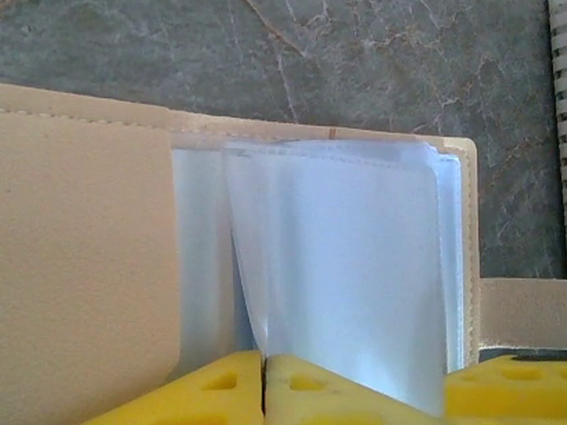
How far apart, point to point, are point (422,416) and point (365,33) (inches)? Leave out the unit. 4.0
Give me the depth of point (137,345). Measure in inches. Leave out the unit. 3.3
Need the farther of point (295,89) and point (192,143) from the camera. point (295,89)
Estimate how far from the lens point (422,416) is. Measure in inches. Leave out the unit. 2.8
